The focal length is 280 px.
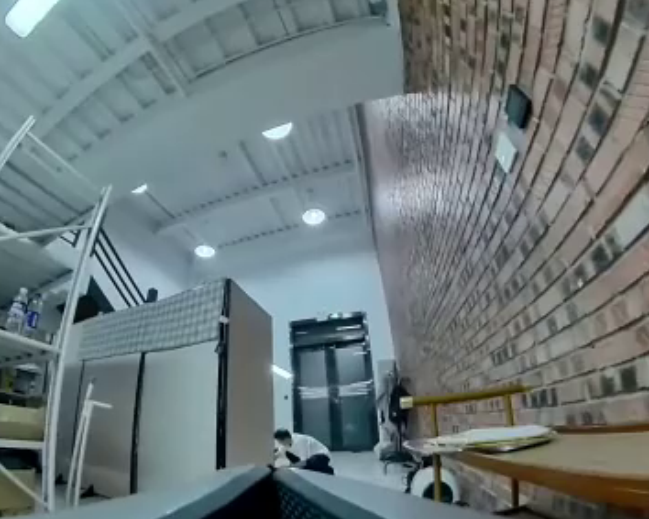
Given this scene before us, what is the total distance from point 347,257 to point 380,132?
425.7 centimetres

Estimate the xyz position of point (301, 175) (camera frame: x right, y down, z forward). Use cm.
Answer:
(-48.1, -189.9, 628.5)

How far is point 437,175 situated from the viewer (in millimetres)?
1493

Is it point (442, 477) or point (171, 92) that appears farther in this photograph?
point (171, 92)

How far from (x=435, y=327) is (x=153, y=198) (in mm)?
6525

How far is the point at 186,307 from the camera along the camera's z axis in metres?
1.982

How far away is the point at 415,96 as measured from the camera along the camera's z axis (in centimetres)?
149.8

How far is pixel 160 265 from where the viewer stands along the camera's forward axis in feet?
20.302

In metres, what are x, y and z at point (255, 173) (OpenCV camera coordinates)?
(-1.457, -1.935, 6.037)

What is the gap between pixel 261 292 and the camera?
7.085m

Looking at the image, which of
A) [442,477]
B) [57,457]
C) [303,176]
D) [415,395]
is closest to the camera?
[442,477]

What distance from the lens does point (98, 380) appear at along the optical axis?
6.101ft

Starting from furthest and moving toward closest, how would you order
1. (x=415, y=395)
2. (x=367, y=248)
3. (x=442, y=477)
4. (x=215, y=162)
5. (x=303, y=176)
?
1. (x=367, y=248)
2. (x=303, y=176)
3. (x=215, y=162)
4. (x=415, y=395)
5. (x=442, y=477)

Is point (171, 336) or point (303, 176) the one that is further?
point (303, 176)

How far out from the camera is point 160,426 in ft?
4.987

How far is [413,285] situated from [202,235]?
20.531 ft

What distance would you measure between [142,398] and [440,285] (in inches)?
92.92

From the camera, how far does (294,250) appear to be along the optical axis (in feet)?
24.510

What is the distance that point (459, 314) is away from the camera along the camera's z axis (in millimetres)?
1441

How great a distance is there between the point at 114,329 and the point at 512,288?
9.659 feet

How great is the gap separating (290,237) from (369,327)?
10.830 ft

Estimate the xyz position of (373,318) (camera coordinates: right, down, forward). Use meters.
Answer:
(1.109, 1.282, 6.134)

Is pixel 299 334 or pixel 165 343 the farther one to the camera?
pixel 299 334
